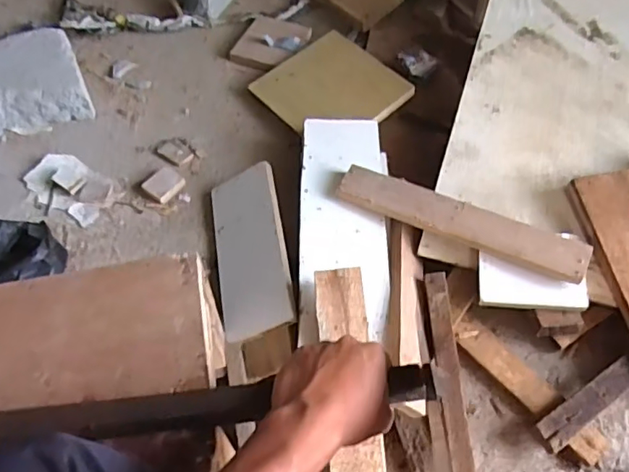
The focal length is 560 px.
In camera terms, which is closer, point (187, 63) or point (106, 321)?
point (106, 321)

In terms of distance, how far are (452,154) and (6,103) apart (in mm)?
725

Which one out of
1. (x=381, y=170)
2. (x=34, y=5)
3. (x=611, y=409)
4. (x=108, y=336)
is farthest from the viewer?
(x=34, y=5)

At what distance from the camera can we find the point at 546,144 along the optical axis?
0.806 meters

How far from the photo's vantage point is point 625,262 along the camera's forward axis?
27.62 inches

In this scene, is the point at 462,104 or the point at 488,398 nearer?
the point at 488,398

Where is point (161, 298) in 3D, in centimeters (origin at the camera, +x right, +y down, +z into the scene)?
(-14.6, 6.0, 54.5)

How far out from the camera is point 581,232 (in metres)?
0.743

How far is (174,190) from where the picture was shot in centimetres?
88.5

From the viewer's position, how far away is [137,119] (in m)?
0.986

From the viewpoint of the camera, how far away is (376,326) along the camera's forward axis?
0.697 m

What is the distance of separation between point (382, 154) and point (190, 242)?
0.317 m

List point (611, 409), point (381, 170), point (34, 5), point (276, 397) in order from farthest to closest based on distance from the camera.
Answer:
point (34, 5), point (381, 170), point (611, 409), point (276, 397)

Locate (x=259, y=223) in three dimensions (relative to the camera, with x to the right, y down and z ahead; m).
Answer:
(-0.077, -0.018, 0.800)

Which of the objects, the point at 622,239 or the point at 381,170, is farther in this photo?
the point at 381,170

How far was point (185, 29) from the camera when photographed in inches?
42.90

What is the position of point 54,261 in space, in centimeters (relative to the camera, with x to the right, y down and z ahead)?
(-35.1, 3.5, 78.1)

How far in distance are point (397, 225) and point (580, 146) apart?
0.291 meters

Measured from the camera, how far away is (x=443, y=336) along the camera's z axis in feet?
2.302

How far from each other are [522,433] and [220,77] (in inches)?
29.82

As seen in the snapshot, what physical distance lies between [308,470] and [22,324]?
0.323 meters

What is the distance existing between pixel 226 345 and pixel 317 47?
1.887ft

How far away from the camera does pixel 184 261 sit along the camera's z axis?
57.1 centimetres
